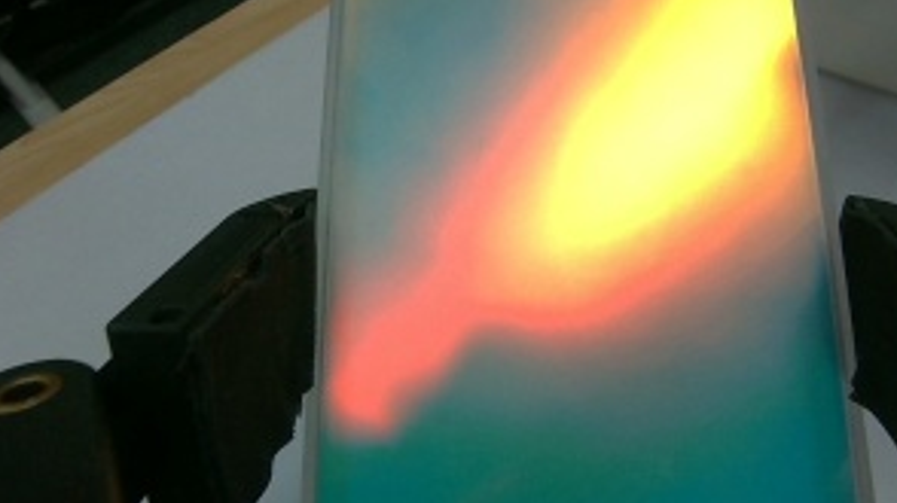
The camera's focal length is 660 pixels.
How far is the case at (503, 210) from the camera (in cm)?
8.5
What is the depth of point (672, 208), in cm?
8.4
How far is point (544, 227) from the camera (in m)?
0.084
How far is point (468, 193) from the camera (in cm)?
8.4
